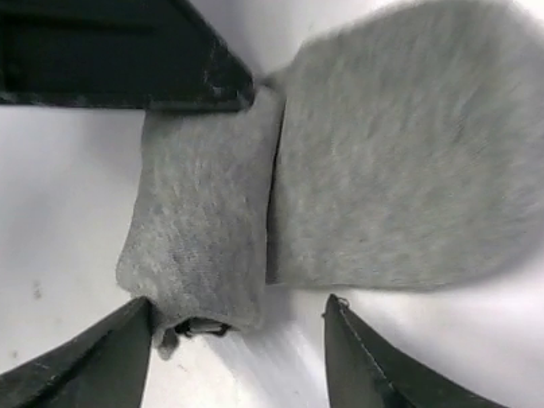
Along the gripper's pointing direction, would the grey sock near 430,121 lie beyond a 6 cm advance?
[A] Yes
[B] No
B
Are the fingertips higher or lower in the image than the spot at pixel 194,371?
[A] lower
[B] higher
B
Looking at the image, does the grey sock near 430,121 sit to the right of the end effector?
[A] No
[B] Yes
B
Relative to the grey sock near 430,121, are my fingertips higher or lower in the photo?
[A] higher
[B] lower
B
